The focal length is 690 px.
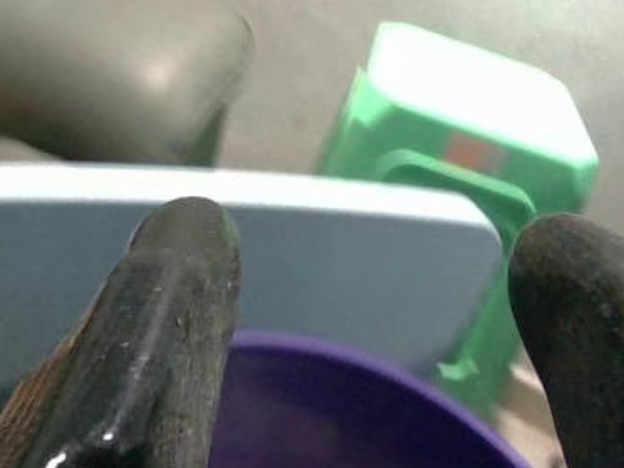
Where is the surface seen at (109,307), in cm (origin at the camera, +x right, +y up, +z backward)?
(-2.0, -0.7, -6.9)

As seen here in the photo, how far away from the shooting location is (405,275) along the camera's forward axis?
0.44 m

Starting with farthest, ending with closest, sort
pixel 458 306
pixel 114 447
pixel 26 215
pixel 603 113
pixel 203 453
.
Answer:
pixel 603 113
pixel 458 306
pixel 26 215
pixel 203 453
pixel 114 447

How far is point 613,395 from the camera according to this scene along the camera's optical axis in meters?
0.07

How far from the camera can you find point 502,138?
0.69m

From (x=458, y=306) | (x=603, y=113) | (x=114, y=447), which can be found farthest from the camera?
(x=603, y=113)

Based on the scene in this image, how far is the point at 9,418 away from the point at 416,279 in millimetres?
391

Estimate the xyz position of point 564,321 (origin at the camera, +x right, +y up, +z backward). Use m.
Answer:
(0.031, -0.011, -0.084)

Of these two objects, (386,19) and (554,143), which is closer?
(554,143)

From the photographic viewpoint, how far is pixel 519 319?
10.1 centimetres

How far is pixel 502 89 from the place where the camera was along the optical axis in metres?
0.78

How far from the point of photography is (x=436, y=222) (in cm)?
42.1

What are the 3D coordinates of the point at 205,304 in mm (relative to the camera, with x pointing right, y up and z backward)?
(-12, -8, -76)

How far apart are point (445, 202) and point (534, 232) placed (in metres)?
0.34

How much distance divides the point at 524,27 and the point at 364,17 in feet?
0.77

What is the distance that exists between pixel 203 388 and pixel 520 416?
117.4cm

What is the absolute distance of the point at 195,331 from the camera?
7.2 centimetres

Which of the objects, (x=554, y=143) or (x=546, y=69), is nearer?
(x=554, y=143)

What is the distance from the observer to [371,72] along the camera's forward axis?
28.50 inches

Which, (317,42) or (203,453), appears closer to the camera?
(203,453)

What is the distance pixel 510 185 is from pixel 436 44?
0.23 meters

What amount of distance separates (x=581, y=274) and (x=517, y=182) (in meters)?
0.66

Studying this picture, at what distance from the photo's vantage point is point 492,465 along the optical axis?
362mm
